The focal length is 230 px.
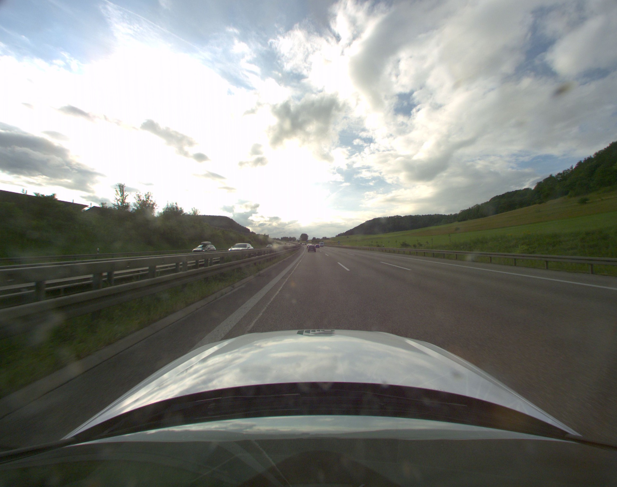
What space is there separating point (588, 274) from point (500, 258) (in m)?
7.59

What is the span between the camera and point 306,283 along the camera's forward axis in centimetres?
904

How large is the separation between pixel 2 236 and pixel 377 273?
1253 inches

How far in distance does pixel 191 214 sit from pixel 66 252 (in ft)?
133

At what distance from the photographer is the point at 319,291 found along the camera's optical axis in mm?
7301

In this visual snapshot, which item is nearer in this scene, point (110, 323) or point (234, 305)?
point (110, 323)

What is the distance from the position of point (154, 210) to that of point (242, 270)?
148 ft

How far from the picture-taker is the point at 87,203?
110ft

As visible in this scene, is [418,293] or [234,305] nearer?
[234,305]

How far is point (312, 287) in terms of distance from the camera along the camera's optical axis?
8055mm

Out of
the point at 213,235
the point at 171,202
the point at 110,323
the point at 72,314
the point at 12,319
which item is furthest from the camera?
the point at 213,235

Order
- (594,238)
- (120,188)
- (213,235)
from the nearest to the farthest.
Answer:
(594,238), (120,188), (213,235)

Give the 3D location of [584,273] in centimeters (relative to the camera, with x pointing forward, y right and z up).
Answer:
(1025, 1209, -139)

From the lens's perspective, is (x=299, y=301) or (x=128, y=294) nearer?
(x=128, y=294)

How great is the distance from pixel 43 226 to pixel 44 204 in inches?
195

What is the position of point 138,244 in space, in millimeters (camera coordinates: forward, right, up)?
(35417, -26784, -293)

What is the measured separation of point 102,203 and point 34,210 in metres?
9.56

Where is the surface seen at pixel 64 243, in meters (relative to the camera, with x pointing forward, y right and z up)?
(24.87, -26.74, -0.17)

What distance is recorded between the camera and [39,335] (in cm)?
336

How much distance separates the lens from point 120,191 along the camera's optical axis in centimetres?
3815

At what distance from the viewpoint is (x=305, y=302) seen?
6.05 meters

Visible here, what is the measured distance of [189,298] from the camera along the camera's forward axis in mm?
5882

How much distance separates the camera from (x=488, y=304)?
5.55 meters
